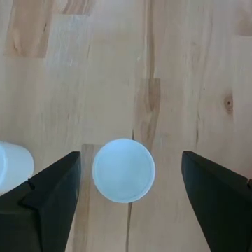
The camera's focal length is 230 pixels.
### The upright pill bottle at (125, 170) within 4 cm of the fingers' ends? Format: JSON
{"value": true}

